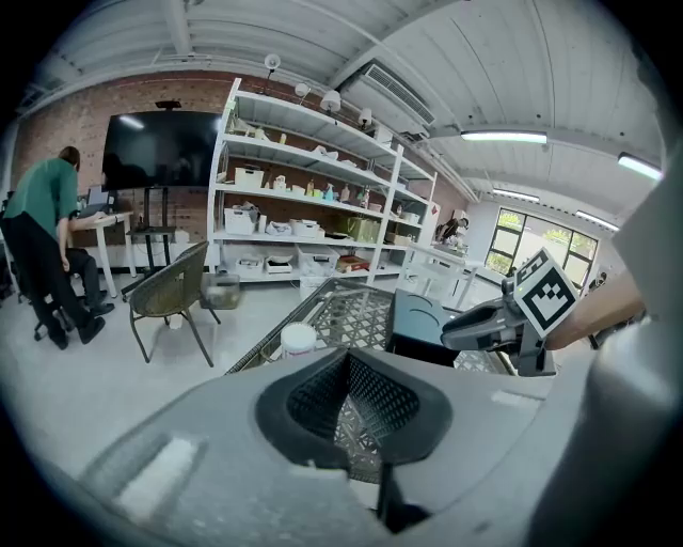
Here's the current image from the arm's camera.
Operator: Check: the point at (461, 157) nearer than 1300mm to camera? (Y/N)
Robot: N
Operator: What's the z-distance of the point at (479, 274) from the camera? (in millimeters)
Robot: approximately 4668mm
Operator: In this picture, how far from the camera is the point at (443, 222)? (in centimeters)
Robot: approximately 421.4cm
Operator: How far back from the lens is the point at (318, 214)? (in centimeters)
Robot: approximately 217.2cm
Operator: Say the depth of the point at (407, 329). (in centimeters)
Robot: approximately 31.8cm
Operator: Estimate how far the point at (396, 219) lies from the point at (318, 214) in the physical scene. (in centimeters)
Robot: approximately 111.5cm
